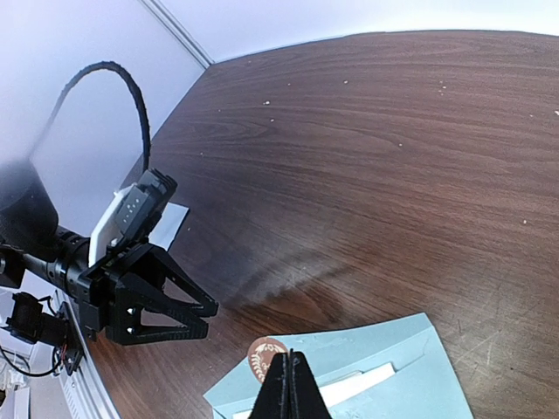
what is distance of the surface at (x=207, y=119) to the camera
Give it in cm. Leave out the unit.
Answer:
55.7
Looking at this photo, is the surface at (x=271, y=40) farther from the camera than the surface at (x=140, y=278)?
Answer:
Yes
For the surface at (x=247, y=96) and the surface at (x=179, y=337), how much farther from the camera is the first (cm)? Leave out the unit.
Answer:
30.3
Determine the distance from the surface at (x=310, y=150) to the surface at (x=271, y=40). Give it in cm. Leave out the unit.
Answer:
39.2
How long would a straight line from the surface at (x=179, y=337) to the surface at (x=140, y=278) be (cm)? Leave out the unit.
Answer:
5.8
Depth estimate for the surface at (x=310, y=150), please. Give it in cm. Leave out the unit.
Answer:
35.5
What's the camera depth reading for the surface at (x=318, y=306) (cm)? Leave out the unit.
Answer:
25.0
